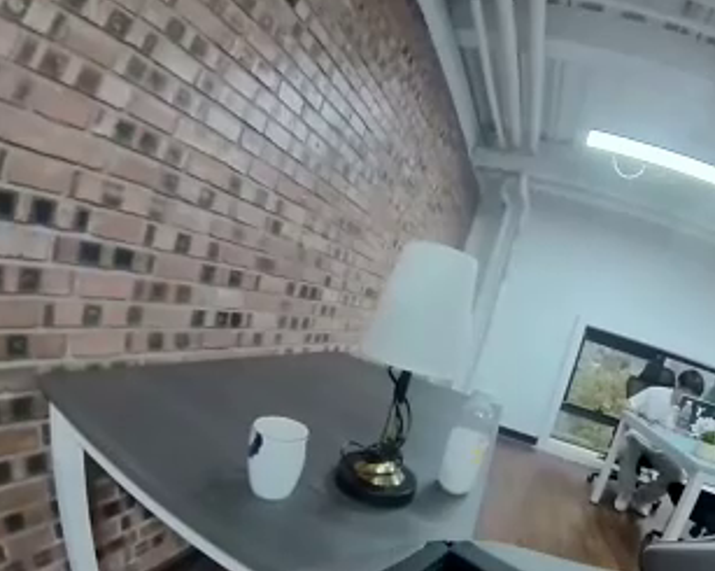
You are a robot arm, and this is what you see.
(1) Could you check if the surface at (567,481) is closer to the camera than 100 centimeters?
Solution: nope
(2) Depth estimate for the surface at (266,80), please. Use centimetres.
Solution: 94 centimeters
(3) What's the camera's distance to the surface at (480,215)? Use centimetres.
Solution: 346 centimeters
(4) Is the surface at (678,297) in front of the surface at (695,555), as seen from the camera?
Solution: nope
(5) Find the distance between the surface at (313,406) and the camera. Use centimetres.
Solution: 81 centimeters
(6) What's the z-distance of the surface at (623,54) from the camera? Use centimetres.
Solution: 146 centimeters
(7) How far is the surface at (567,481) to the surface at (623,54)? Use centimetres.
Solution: 302 centimeters
